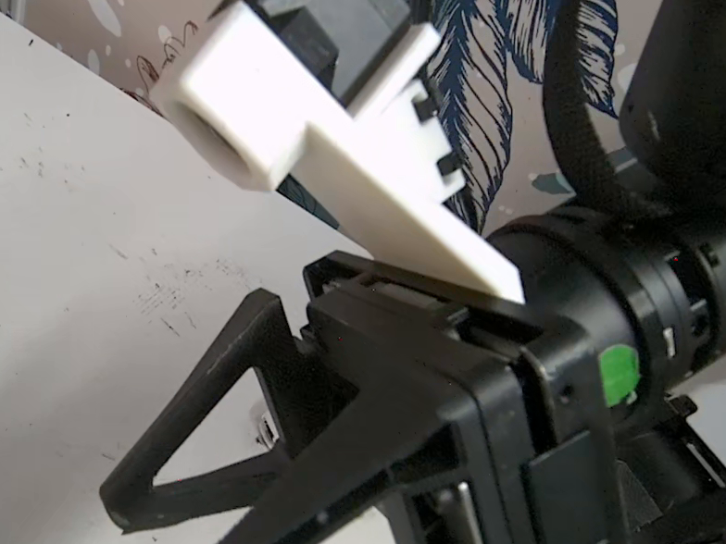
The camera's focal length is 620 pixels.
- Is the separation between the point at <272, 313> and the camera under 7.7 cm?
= no
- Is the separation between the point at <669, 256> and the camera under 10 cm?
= no
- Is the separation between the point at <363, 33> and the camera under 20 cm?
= yes
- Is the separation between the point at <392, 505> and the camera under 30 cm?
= yes
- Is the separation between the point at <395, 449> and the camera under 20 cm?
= yes
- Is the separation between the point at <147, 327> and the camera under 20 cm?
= no
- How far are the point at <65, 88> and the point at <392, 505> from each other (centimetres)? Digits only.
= 64.6
